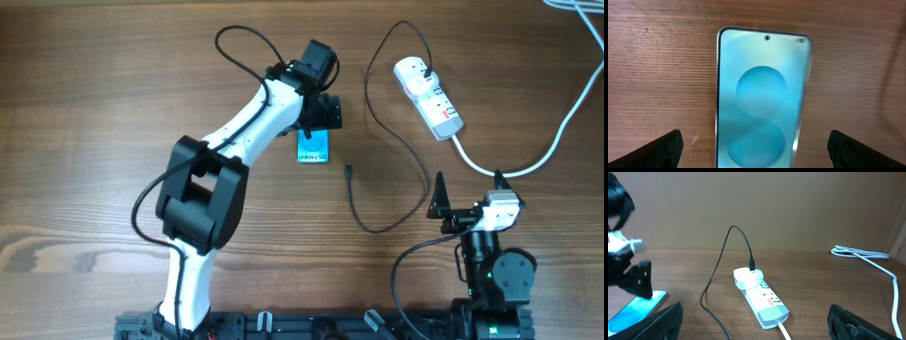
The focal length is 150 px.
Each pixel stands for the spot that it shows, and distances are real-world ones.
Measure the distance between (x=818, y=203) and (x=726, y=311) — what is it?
19.43 inches

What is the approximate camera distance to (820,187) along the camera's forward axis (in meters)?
0.539

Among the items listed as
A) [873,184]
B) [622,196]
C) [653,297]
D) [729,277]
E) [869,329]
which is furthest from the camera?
[873,184]

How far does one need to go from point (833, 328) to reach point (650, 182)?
2.291ft

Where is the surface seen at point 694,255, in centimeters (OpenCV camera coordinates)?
(-24.3, 0.1, 59.8)

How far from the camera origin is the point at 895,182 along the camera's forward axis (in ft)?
1.726

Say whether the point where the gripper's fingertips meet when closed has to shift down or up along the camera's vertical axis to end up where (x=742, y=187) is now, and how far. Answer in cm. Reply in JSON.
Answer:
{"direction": "up", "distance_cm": 28.0}

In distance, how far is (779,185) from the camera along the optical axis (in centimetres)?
54.0

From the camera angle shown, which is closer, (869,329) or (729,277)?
(869,329)

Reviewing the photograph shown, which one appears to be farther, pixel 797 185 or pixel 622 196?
pixel 797 185

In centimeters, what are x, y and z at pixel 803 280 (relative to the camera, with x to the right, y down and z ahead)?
(14.5, 7.4, 45.7)

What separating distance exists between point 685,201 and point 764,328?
528 millimetres

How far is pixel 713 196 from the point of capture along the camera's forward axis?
1.841ft

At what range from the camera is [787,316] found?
1.025 feet

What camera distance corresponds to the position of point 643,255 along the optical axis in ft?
1.952

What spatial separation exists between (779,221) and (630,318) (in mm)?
524

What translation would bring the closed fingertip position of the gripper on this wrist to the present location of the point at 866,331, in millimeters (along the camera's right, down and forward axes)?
(47, -3, -32)

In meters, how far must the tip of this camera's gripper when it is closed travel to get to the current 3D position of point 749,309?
0.266

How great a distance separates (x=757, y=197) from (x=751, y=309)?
40.2cm

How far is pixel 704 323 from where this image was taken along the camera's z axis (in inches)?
12.09

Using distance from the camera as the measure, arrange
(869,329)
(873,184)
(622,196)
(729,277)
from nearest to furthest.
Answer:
(869,329) < (622,196) < (729,277) < (873,184)

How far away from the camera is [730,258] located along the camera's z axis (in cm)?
58.2

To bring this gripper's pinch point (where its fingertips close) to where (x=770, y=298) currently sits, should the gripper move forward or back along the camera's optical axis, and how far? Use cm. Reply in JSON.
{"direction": "forward", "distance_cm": 25.1}

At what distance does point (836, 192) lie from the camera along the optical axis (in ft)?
1.789

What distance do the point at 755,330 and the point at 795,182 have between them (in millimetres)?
494

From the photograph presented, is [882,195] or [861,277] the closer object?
[861,277]

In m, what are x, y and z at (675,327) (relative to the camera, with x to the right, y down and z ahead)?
(-0.046, 0.042, 0.087)
